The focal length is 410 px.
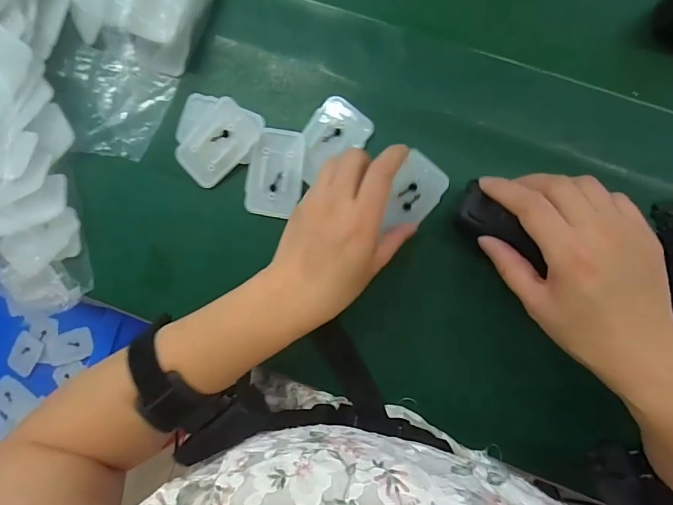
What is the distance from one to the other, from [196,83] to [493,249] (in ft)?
0.888

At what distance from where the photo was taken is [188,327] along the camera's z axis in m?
0.270

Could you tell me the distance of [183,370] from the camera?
0.263m

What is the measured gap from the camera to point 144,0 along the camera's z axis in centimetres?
30.8

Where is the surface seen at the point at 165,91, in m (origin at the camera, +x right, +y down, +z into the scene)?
(-0.144, -0.136, 0.350)

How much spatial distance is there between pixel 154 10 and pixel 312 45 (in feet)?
0.391

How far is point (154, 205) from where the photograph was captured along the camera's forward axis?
0.355 metres

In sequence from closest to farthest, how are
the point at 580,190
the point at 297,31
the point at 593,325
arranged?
1. the point at 593,325
2. the point at 580,190
3. the point at 297,31

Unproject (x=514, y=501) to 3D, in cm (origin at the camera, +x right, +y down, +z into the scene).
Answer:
(8.8, 12.4, 20.6)

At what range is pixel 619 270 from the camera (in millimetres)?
221

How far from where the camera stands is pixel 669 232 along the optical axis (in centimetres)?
30.8

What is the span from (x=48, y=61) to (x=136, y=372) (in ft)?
0.881

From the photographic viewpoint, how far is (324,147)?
332 mm

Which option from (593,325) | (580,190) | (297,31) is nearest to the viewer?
(593,325)

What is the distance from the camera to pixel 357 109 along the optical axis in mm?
333

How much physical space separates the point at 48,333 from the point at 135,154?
0.427m

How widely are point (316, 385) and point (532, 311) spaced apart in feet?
0.605

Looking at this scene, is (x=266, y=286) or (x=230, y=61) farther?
(x=230, y=61)

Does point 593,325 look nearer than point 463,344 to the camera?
Yes

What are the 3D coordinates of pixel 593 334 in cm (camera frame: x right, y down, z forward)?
(13.9, 4.4, 22.4)

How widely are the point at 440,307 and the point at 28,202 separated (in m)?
0.354

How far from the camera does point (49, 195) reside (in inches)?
13.42

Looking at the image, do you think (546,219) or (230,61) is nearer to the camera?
(546,219)
